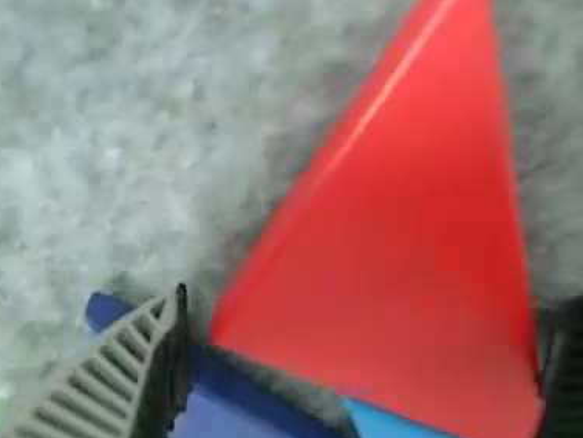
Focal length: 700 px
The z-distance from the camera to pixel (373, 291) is 4 inches.
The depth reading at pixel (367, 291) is 4 inches.
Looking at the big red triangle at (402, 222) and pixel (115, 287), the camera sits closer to the big red triangle at (402, 222).
